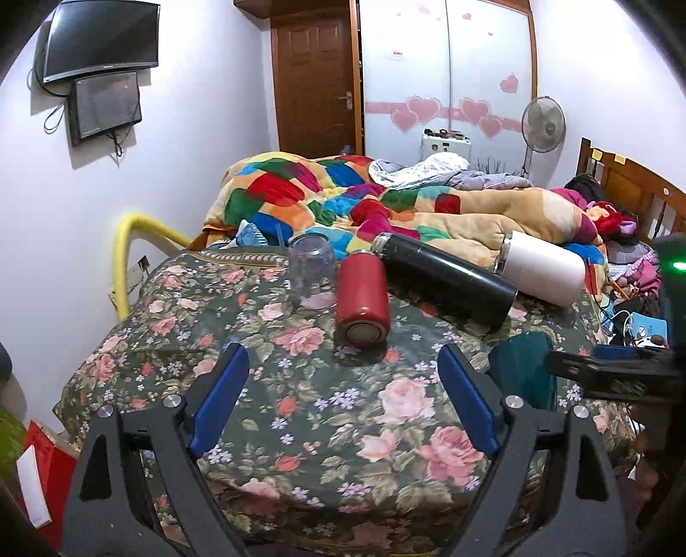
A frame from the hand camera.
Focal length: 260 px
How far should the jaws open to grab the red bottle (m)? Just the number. 0.057
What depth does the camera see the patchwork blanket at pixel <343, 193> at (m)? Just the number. 0.909
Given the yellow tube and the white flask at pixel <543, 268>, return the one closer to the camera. white flask
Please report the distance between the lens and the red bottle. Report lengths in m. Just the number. 0.279
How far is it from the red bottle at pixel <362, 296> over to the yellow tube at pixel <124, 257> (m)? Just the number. 1.184
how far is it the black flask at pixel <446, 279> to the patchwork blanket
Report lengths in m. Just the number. 0.688
